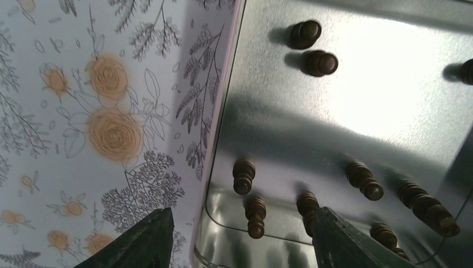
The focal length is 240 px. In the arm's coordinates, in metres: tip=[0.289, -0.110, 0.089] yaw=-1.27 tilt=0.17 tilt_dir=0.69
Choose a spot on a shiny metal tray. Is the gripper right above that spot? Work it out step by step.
Shiny metal tray: at (381, 114)
Where the gripper would land: (249, 150)
Error right in the picture ≈ 0.087 m
Error up in the picture ≈ 0.025 m
Picture right, in the arm's axes = (cos(yaw), sin(yaw)) = (cos(-1.27), sin(-1.27)) = (0.296, -0.955)
Picture up, in the arm's axes = (-sin(yaw), cos(yaw)) = (0.955, 0.296)
Move = error right · picture right + error up · picture up = 0.087 · (0.296, -0.955) + 0.025 · (0.955, 0.296) = (0.050, -0.076) m
Target = tip + move = (0.289, -0.110) + (0.050, -0.076) = (0.339, -0.186) m
Distance to move = √(0.050² + (-0.076)²) = 0.091 m
Lined up (within 0.02 m)? 0.091 ≥ 0.02, so no
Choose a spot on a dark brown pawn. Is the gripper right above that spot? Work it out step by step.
Dark brown pawn: at (306, 30)
Where the gripper would land: (249, 150)
Error right in the picture ≈ 0.030 m
Error up in the picture ≈ 0.074 m
Picture right, in the arm's axes = (cos(yaw), sin(yaw)) = (cos(-1.27), sin(-1.27)) = (0.296, -0.955)
Picture up, in the arm's axes = (-sin(yaw), cos(yaw)) = (0.955, 0.296)
Move = error right · picture right + error up · picture up = 0.030 · (0.296, -0.955) + 0.074 · (0.955, 0.296) = (0.080, -0.007) m
Target = tip + move = (0.289, -0.110) + (0.080, -0.007) = (0.369, -0.117) m
Distance to move = √(0.080² + (-0.007)²) = 0.080 m
Lined up (within 0.02 m)? 0.080 ≥ 0.02, so no
